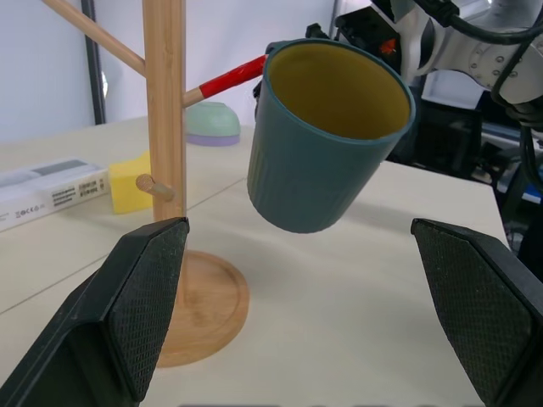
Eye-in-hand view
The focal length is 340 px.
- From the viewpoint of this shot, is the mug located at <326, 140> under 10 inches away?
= yes
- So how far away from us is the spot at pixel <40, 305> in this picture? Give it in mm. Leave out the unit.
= 269
